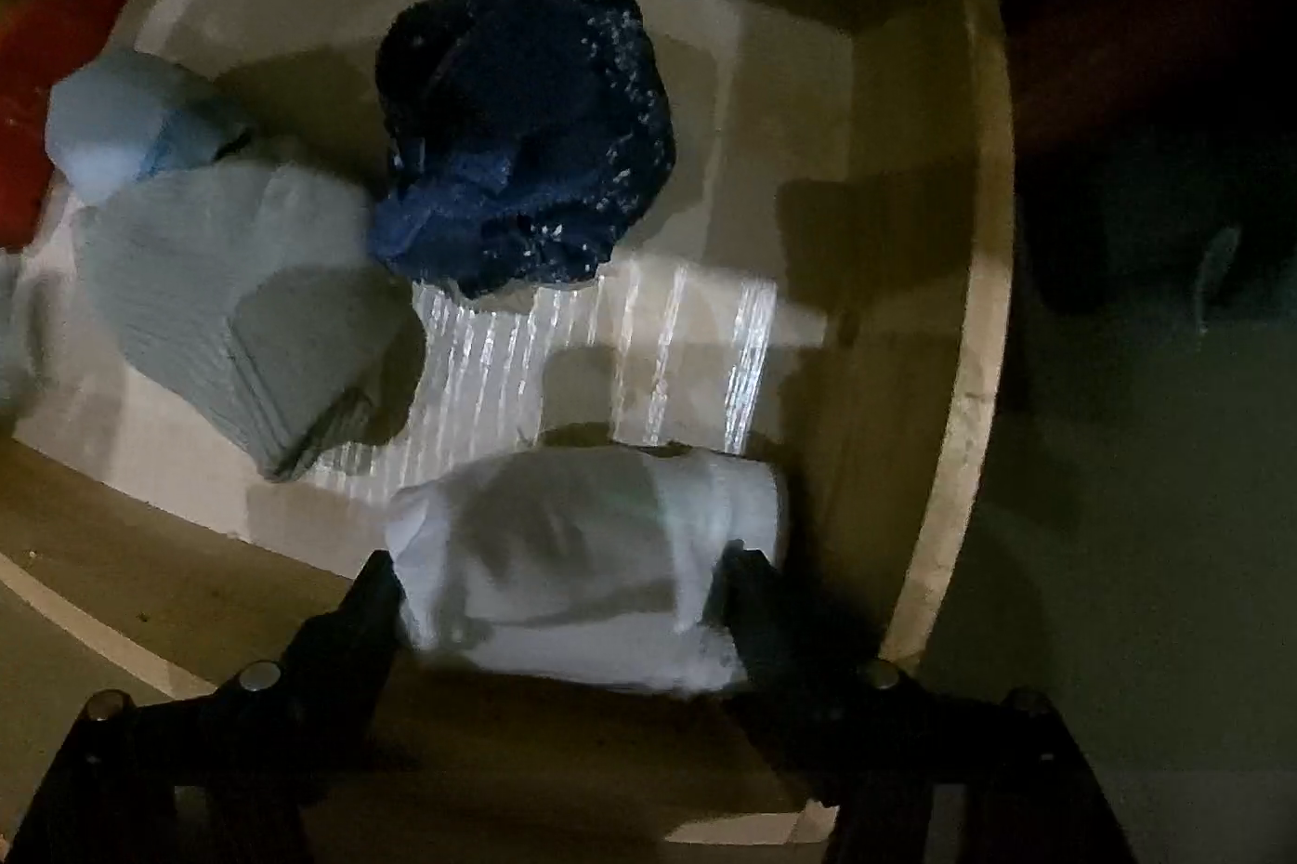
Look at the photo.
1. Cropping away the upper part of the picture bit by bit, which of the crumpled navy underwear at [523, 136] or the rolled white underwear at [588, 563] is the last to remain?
the rolled white underwear
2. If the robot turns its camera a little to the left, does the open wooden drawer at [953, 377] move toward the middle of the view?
no
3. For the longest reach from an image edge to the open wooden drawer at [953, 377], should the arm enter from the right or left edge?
left
